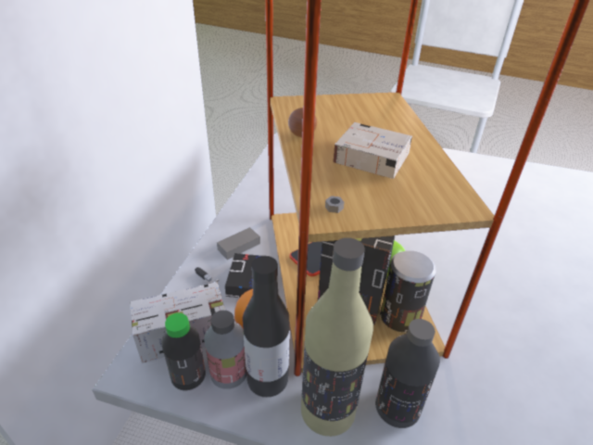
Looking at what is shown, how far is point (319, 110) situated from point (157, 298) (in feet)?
1.286

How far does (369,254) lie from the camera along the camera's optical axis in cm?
64.8

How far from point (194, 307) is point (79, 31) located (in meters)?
0.549

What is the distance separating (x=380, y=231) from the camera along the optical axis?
1.708 ft

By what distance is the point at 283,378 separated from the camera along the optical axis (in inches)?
24.95

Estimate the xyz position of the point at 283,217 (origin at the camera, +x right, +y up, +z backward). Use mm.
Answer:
(-28, 10, -945)

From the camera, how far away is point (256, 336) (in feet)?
1.839

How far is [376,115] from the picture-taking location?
0.744 metres

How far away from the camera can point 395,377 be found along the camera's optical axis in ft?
1.831

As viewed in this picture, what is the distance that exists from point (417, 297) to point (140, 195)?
29.48 inches

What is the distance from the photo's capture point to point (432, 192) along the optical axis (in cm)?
57.7

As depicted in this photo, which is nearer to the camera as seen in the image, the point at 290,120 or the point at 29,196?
the point at 290,120

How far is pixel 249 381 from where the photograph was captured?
0.641 meters

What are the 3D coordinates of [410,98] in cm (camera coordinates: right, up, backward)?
(49.1, 53.0, -195.7)

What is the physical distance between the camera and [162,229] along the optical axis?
1.273 metres

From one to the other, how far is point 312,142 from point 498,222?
25.5 centimetres

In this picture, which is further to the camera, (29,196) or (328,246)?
(29,196)

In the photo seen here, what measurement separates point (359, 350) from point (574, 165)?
245.3cm

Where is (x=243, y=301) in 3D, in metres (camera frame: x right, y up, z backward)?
(-0.081, -0.120, -0.694)

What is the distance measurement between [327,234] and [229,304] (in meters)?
0.328
